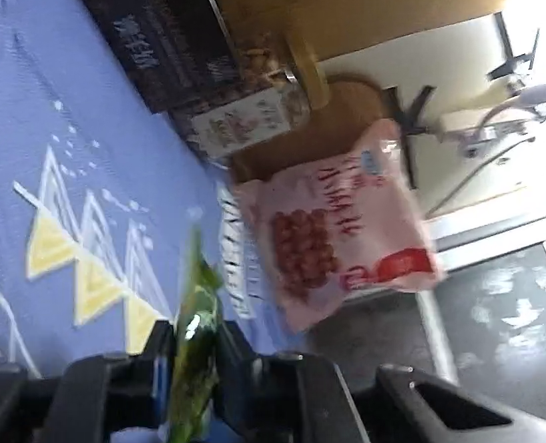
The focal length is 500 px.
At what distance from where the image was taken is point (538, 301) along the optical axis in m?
0.76

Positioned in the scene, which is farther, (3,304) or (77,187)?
(77,187)

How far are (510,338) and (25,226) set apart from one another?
793mm

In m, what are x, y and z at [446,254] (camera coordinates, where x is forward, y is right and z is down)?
(0.848, 0.312, 0.059)

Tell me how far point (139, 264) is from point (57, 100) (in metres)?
0.10

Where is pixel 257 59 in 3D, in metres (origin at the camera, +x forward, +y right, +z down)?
(0.454, -0.012, -0.153)

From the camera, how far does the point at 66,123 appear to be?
21.9 centimetres

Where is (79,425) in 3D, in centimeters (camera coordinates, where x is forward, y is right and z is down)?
(6.9, -3.0, 3.3)

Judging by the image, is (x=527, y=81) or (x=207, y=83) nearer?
(x=207, y=83)

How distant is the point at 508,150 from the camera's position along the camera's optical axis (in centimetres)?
72.9

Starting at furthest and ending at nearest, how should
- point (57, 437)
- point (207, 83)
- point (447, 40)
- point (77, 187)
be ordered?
point (447, 40) > point (207, 83) > point (77, 187) > point (57, 437)

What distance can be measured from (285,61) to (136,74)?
159mm

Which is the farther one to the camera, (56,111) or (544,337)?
(544,337)

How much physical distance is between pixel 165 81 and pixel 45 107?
175 millimetres

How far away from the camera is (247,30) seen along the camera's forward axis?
49.0 centimetres

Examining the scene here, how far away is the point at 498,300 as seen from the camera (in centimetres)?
78.7

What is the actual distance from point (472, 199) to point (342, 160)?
33.8cm

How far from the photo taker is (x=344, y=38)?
0.52 m

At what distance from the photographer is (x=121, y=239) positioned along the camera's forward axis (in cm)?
24.5

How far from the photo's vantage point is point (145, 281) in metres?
0.26

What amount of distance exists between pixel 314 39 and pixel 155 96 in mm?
224

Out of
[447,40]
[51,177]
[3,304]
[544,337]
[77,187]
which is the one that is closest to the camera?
[3,304]

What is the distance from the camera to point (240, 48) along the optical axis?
470 millimetres
